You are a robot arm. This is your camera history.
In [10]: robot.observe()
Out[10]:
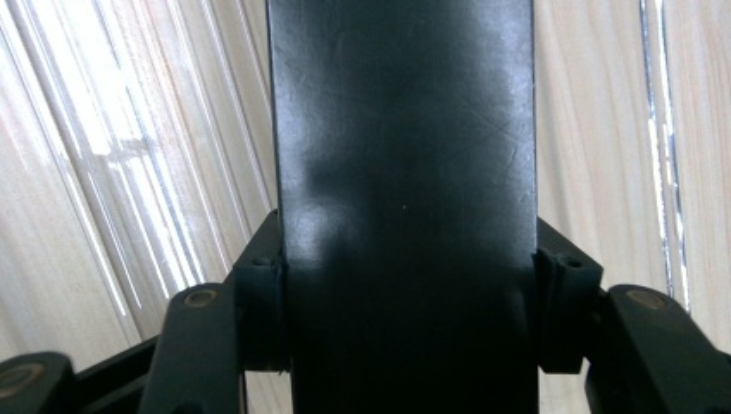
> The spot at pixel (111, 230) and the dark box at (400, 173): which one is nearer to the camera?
dark box at (400, 173)
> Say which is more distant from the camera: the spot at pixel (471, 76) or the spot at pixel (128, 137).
spot at pixel (128, 137)
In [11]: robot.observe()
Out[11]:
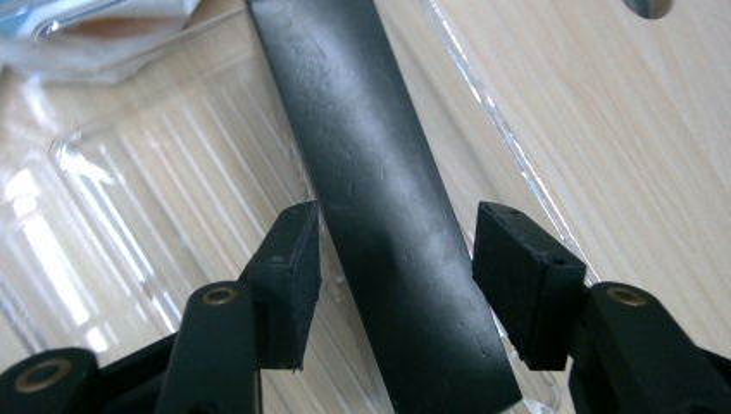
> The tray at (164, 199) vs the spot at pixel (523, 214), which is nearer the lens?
spot at pixel (523, 214)
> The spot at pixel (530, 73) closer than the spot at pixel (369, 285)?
no
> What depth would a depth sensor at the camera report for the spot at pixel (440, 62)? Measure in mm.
218
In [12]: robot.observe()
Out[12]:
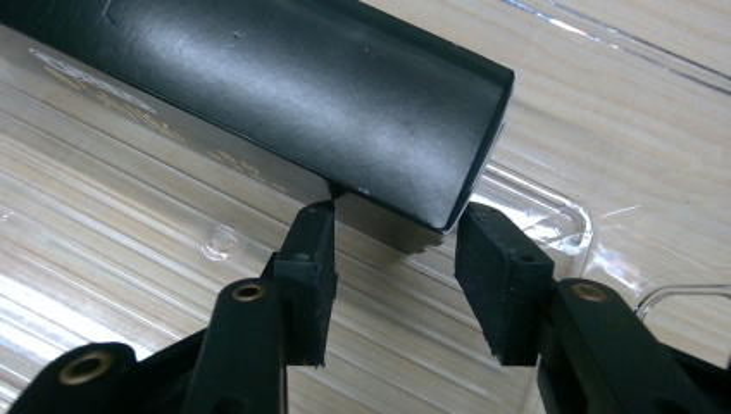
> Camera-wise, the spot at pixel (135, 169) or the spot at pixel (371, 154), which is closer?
spot at pixel (371, 154)
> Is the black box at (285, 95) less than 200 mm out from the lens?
yes
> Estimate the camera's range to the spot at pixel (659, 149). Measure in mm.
160
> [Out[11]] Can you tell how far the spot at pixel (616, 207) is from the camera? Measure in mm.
233
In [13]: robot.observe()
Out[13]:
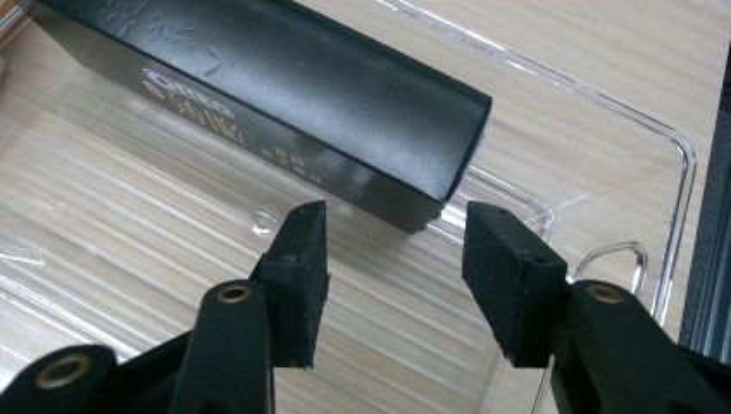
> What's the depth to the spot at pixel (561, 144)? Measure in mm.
207
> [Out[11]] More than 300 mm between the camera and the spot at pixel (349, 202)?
no
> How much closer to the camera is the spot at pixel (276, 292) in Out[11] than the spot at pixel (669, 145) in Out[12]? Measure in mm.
90
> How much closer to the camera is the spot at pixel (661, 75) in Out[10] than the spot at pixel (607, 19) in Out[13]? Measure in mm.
71
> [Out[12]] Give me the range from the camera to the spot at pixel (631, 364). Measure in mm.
52
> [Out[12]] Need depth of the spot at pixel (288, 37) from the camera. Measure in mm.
84
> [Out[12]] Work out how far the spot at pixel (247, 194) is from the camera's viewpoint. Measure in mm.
146
